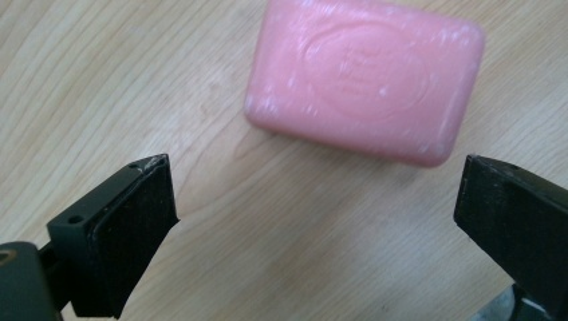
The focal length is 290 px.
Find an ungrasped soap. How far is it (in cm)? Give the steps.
Position in the image: (365, 76)
Opposite edges: (255, 49), (467, 99)
Apparent size = √((467 − 255)² + (99 − 49)²) = 218 px
Physical size ≈ 7.3 cm
Distance from the camera = focal length × physical size / apparent size = 290 × 7.3 / 218 = 9.7 cm
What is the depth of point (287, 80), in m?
0.098
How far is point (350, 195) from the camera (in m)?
0.130
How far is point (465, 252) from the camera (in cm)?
13.0
